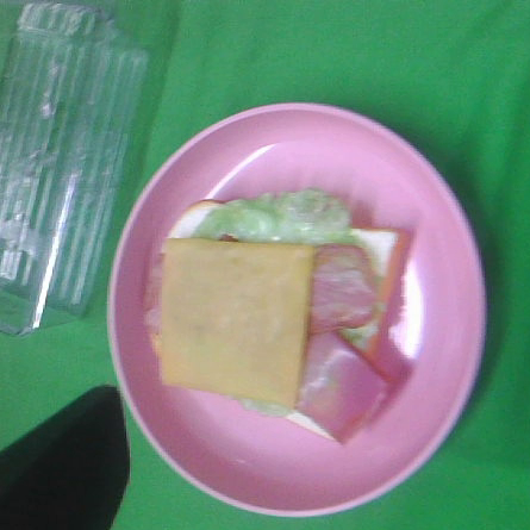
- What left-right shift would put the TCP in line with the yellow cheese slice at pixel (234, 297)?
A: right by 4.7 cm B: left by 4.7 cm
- B
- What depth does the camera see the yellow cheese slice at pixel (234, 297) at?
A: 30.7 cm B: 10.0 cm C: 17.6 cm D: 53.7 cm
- A
